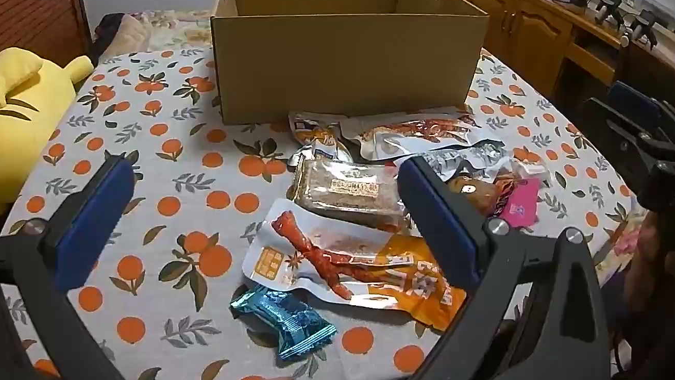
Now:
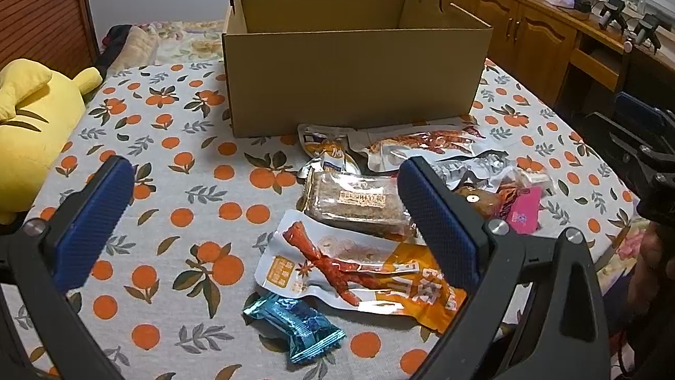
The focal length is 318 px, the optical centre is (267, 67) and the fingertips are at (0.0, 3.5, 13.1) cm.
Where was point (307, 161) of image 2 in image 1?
[298, 148]
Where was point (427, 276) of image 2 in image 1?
[422, 269]
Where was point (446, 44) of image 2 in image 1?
[442, 31]
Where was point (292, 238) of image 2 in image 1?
[281, 229]
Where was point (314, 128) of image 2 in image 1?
[305, 115]
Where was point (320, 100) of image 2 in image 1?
[311, 86]
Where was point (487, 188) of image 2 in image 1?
[484, 179]
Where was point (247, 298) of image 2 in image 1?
[235, 291]
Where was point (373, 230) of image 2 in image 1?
[366, 221]
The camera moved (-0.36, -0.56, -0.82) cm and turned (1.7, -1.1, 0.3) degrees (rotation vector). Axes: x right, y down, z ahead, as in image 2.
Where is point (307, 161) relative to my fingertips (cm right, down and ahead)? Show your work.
Same point in image 1: (298, 148)
Lens distortion: small
Without the rotation = (298, 148) rotated by (-1.7, 1.1, -0.3) degrees = (305, 158)
Disparity in y = 158 − 161 = -3 px, too small to triangulate
Depth by eye ≈ 31.1 cm
Right of the camera ≈ 4.0 cm
Down from the camera ≈ 9.5 cm
From the fingertips = (right, down, depth) − fingertips = (4.0, 9.5, 31.1) − (0.0, 3.5, 13.1) = (4.0, 6.0, 18.0) cm
Is that point where the fingertips would close? no
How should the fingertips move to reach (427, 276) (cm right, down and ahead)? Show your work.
Same point in image 1: (422, 269)
Lens distortion: too large to triangulate
Depth by eye ≈ 16.2 cm
Right of the camera ≈ 11.0 cm
Down from the camera ≈ 14.4 cm
From the fingertips = (right, down, depth) − fingertips = (11.0, 14.4, 16.2) − (0.0, 3.5, 13.1) = (11.0, 10.9, 3.1) cm
Is that point where the fingertips would close? no
